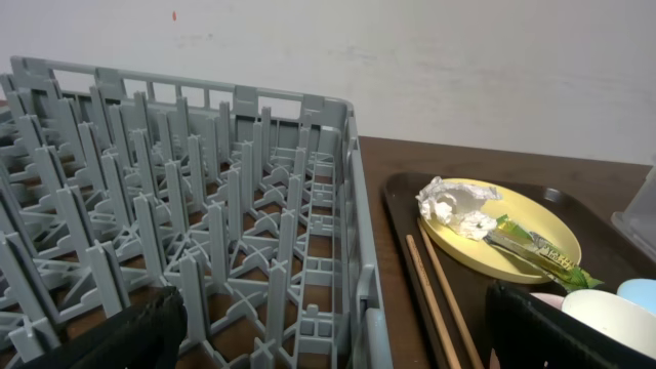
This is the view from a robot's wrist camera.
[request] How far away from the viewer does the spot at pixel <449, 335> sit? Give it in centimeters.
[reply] 27.4 centimeters.
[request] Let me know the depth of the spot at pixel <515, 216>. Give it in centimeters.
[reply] 43.7 centimeters.
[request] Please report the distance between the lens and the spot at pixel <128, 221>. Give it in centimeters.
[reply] 31.4 centimeters.
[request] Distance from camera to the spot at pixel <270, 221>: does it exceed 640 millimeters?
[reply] No.
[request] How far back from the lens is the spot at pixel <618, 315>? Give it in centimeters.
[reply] 19.6 centimeters.
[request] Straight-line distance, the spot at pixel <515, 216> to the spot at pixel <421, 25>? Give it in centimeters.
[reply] 32.7 centimeters.
